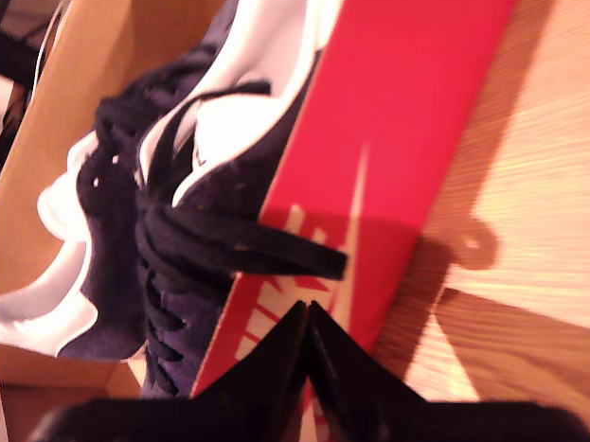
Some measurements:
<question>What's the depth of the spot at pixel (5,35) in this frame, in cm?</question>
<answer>75.3 centimetres</answer>
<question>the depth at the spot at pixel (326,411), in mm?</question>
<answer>96 millimetres</answer>
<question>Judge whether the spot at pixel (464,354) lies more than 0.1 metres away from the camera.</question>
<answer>yes</answer>
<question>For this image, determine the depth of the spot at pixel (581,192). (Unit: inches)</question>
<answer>5.6 inches</answer>
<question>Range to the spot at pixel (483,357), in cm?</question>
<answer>15.1 centimetres</answer>
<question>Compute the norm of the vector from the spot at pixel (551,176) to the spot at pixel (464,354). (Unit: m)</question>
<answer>0.070 metres</answer>
